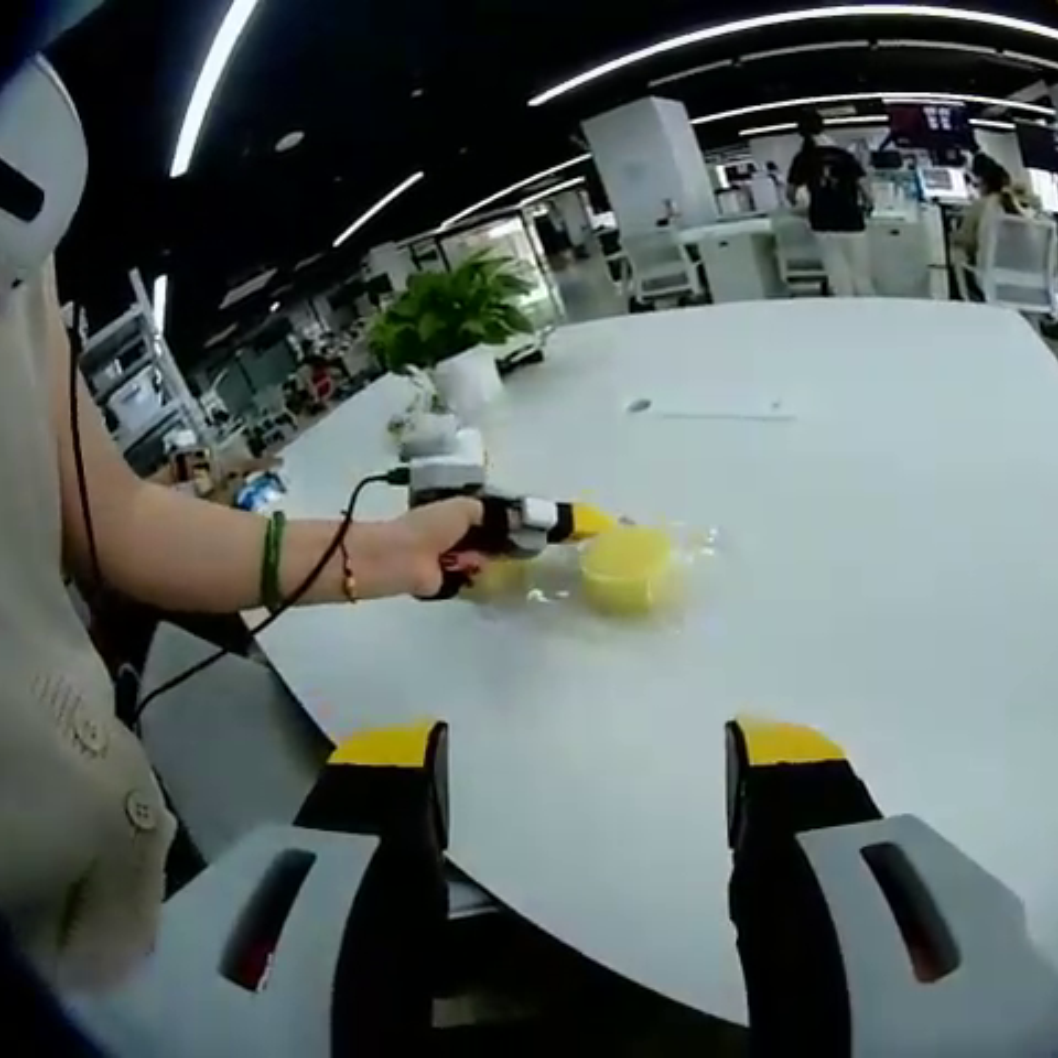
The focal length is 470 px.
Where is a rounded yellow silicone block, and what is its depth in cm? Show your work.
Pixel: (629, 563)
Opposite edges: (583, 569), (673, 569)
Size in pixels = 673 - 583 = 90 px
Actual size ≈ 7.3 cm
Distance from the camera = focal length × actual size / size in pixels = 470 × 7.3 / 90 = 38.1 cm
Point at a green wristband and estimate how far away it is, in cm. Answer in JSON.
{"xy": [270, 594], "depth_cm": 26.8}
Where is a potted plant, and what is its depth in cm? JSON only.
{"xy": [457, 309], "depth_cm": 84.7}
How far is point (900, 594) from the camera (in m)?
0.29
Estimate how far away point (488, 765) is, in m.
0.30
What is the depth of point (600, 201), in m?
4.70
